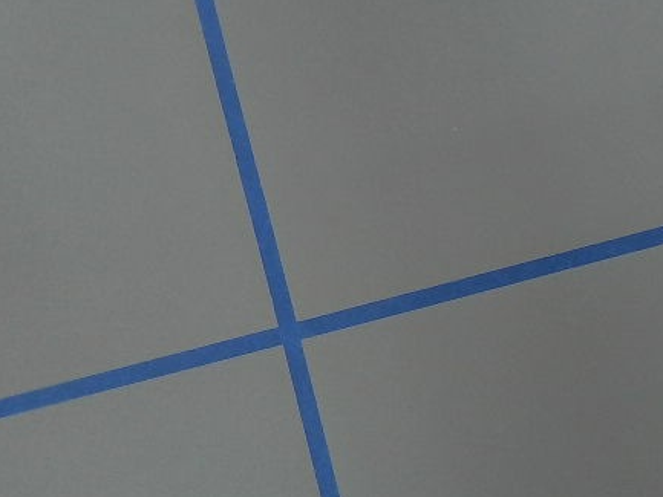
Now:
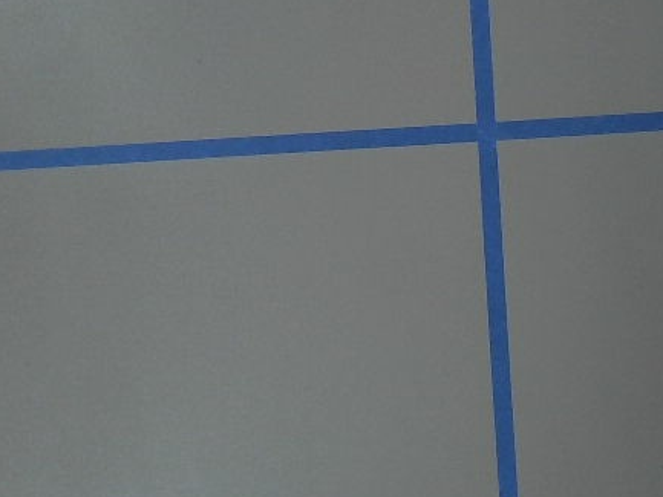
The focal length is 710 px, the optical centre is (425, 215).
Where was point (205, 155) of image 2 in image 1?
[19, 408]
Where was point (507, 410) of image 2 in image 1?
out of view
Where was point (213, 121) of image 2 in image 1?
[20, 374]
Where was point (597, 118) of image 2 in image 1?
[394, 296]
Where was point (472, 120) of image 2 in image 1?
[273, 324]
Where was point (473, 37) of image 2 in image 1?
[260, 243]
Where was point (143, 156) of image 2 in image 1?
out of view
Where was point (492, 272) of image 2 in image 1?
[322, 464]
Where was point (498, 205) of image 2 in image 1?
[316, 398]
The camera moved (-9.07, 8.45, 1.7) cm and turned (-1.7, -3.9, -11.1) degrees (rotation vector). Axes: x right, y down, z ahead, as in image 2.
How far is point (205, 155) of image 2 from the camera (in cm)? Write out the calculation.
In image 1: (19, 408)
Lens distortion: small
Corrected for the turn = (19, 408) rotated by (1.7, 3.9, 11.1) degrees = (57, 306)
Parallax in y = 306 - 155 = 151 px
Pixels from centre = 306 - 215 = 91 px
Depth = (focal length * move down - pixels from centre * move ahead) / parallax = (710 * 8.45 - 91 * 1.7) / 151 = (5999.5 - 154.7) / 151 = 5844.8 / 151 = 38.7 cm
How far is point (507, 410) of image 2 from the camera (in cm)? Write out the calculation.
In image 1: out of view, so can't triangulate
Depth by eye ≈ 38.4 cm
